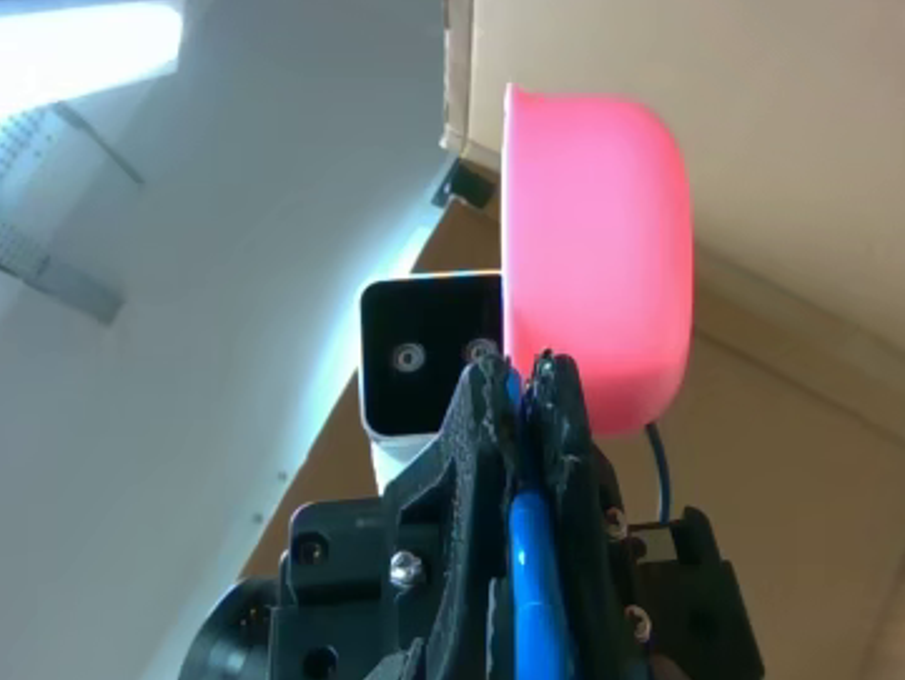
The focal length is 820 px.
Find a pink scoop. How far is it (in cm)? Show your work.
Pixel: (597, 244)
Endpoints: (502, 259), (690, 259)
Size in the image = 690 - 502 = 188 px
True size ≈ 3.4 cm
Depth = focal length · true size / size in the image = 820 · 3.4 / 188 = 14.8 cm
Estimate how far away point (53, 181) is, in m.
2.44
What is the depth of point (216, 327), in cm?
251.8
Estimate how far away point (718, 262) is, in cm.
111.1
